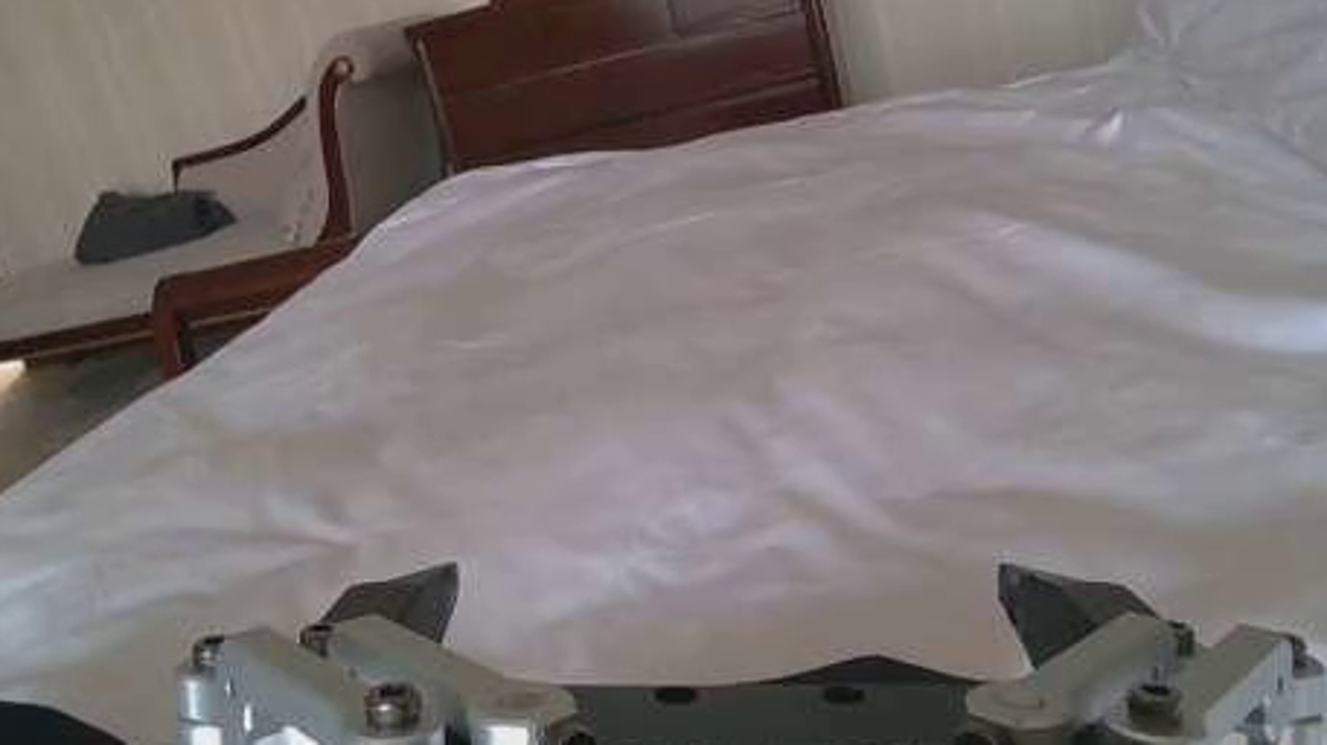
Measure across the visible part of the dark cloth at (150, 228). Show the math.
Real size ≈ 42.8 cm
Opposite edges: (82, 228), (219, 228)
Size in pixels = 219 - 82 = 137 px
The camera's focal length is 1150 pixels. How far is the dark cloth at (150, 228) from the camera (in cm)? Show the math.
Depth = focal length × real size / size in pixels = 1150 × 42.8 / 137 = 359.3 cm
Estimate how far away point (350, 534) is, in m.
0.683
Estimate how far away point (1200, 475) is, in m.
0.520
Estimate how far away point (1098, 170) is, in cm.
98.9
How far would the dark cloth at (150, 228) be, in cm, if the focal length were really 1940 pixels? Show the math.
Depth = focal length × real size / size in pixels = 1940 × 42.8 / 137 = 606.1 cm
